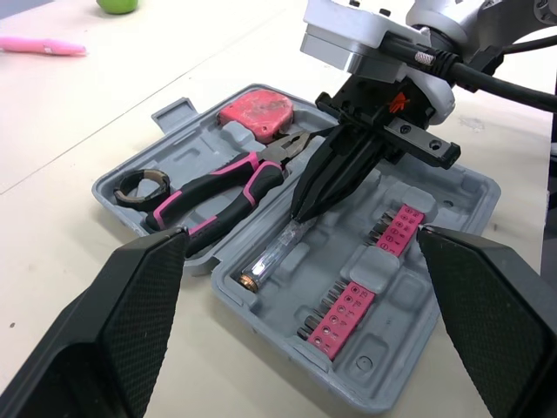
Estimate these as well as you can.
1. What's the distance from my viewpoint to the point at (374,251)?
21.9 centimetres.
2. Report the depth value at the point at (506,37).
19.9 centimetres.
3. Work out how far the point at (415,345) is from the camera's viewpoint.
18.6 centimetres.
